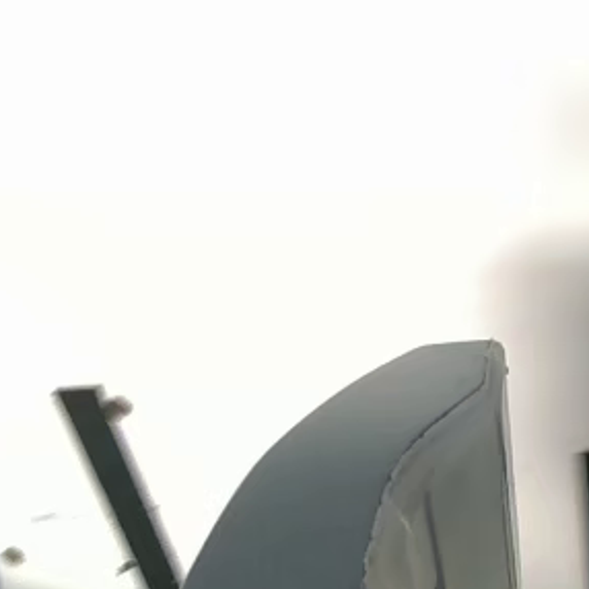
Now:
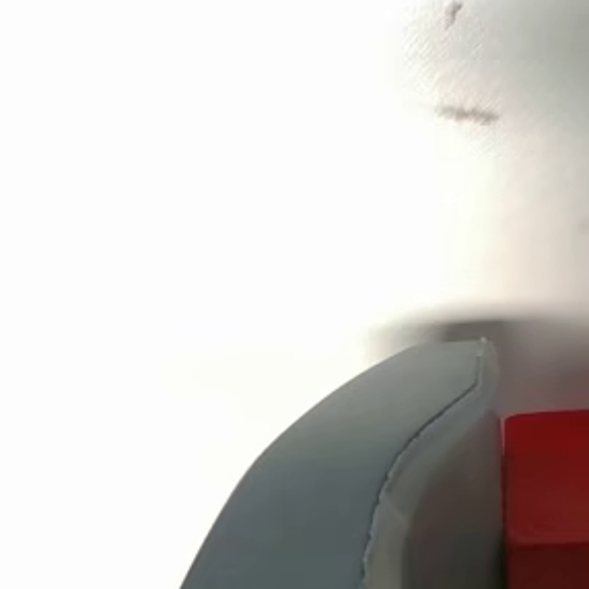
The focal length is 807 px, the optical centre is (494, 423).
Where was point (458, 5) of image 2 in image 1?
out of view
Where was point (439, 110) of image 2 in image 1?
out of view
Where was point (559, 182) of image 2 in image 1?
out of view
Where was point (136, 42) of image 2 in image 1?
out of view
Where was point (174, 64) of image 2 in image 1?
out of view
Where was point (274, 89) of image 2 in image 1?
out of view
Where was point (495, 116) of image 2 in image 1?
out of view
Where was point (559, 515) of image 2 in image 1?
out of view
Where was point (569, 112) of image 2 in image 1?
out of view
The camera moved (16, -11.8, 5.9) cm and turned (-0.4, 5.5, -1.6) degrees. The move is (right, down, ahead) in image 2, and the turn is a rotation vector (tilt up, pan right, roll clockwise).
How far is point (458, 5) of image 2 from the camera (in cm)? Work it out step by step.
Match in image 1: out of view, so can't triangulate
Depth ≈ 11.9 cm
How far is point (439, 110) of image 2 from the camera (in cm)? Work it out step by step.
Match in image 1: out of view, so can't triangulate
Depth ≈ 12.6 cm
